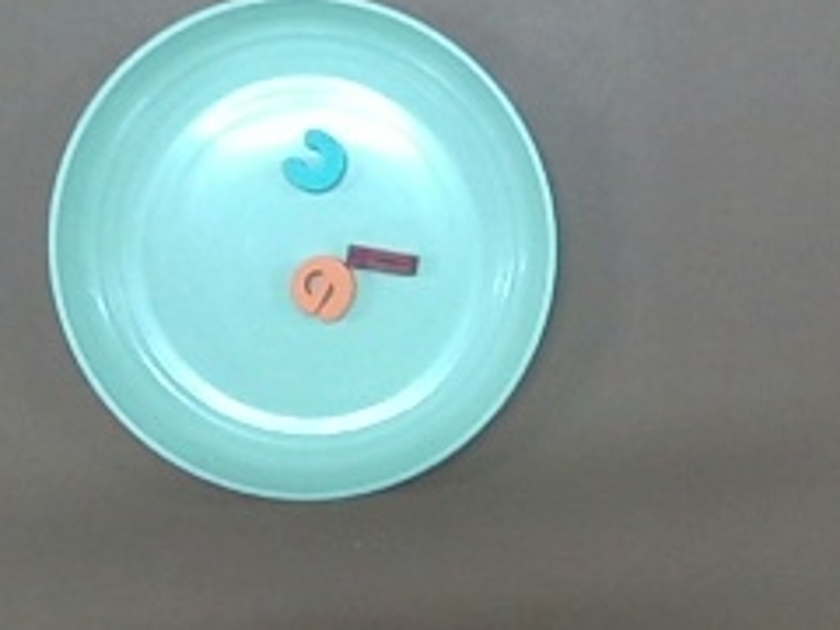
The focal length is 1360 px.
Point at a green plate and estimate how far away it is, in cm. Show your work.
Location: (162, 355)
Edge pixels: (50, 246), (558, 246)
Size in pixels = 558 - 50 = 508 px
Real size ~ 19.7 cm
Distance from the camera = focal length * real size / size in pixels = 1360 * 19.7 / 508 = 52.7 cm
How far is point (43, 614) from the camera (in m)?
0.56
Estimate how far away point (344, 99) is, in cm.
53.6
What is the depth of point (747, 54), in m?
0.54
